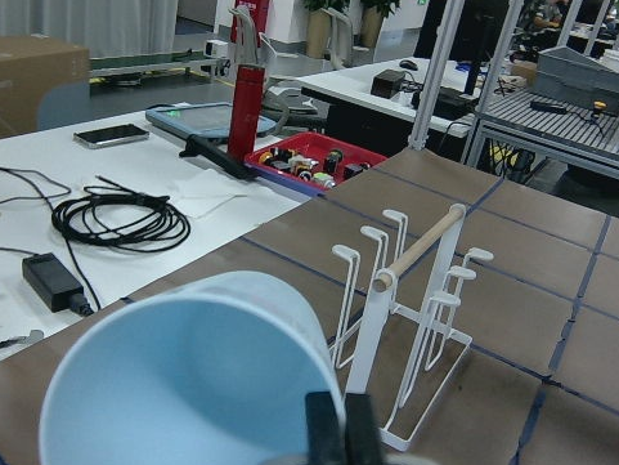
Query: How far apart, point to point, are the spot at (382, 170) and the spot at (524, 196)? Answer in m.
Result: I'd say 0.32 m.
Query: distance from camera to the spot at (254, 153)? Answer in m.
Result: Approximately 1.39 m.
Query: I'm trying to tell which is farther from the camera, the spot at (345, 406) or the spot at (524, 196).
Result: The spot at (524, 196), by depth.
